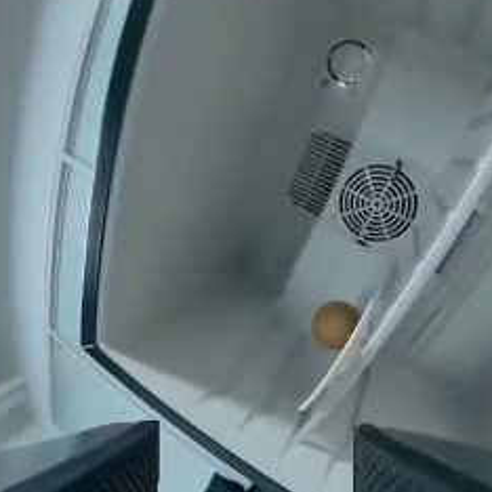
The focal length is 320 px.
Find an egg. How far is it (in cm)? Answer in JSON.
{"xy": [335, 322], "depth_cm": 25.8}
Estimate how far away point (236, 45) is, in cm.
20.7
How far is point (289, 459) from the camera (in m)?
0.236
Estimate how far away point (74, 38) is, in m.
1.146
